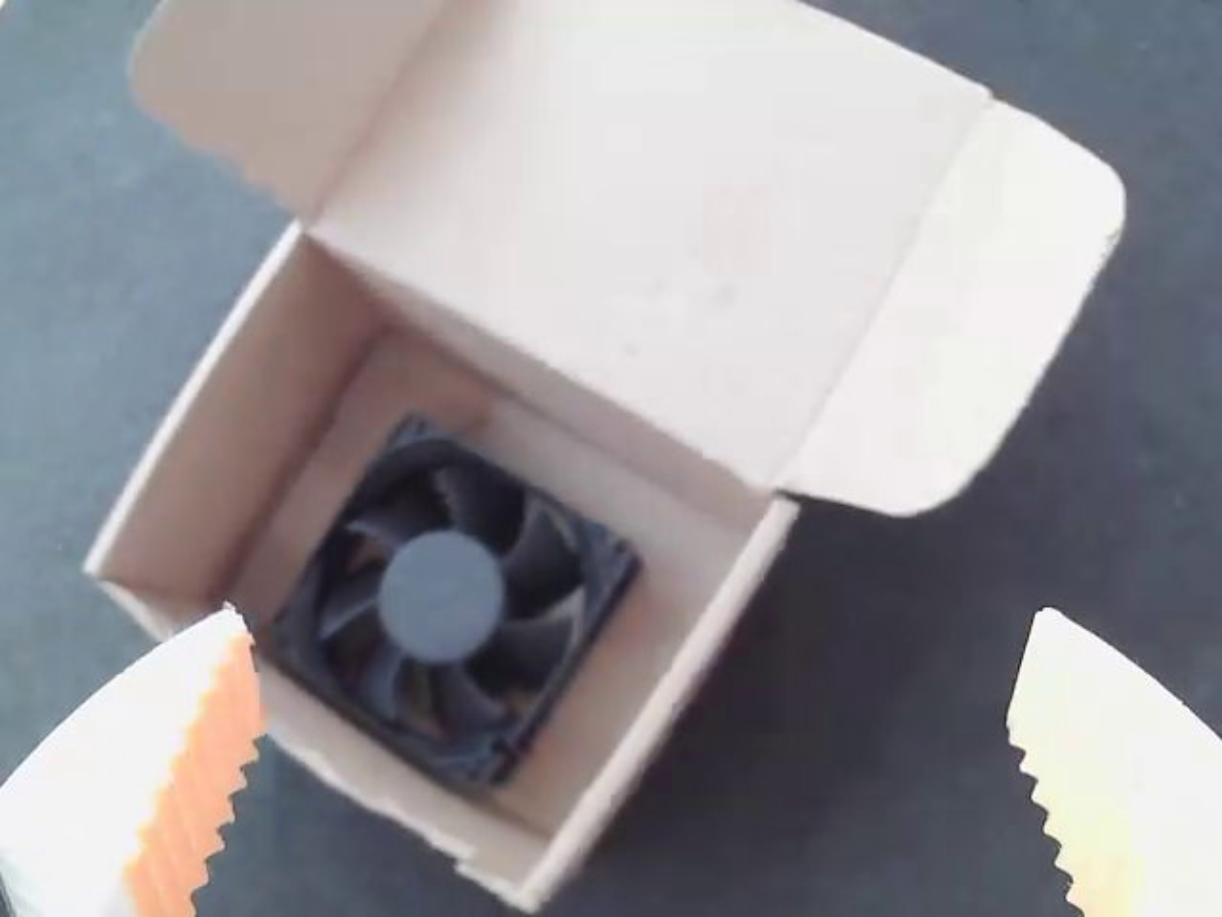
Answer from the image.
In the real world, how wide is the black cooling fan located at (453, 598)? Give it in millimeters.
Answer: Probably around 94 mm.
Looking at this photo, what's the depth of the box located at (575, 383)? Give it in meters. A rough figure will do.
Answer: Approximately 0.28 m.
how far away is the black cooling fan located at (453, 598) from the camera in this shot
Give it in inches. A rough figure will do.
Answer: Somewhere near 13 in.
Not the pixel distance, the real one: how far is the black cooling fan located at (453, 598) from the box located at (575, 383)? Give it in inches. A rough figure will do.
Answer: My estimate is 4 in.
